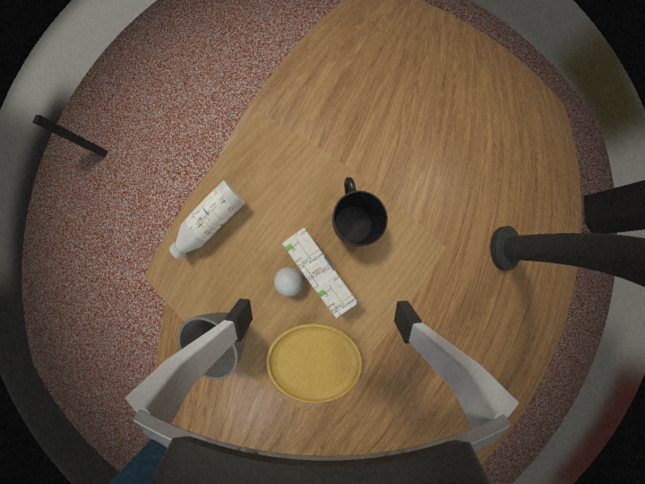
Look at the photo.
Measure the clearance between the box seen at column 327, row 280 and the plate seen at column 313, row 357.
1.2 inches

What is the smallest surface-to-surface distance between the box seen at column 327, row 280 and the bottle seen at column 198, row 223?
3.6 inches

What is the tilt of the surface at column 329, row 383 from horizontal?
0 deg

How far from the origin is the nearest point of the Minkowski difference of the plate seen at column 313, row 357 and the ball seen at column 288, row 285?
2.0 inches

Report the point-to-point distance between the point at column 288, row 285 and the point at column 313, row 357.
5.4 inches

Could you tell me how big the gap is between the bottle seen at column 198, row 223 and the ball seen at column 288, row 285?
4.4 inches

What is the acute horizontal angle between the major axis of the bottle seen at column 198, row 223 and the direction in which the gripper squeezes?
42 deg

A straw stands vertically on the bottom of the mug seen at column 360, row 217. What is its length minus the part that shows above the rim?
2.4 inches

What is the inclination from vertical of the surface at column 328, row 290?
90 deg

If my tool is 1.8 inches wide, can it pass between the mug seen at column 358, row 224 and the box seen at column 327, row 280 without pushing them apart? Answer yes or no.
no

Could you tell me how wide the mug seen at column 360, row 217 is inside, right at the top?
2.7 inches

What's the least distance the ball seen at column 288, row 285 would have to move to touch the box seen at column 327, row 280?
0.3 inches

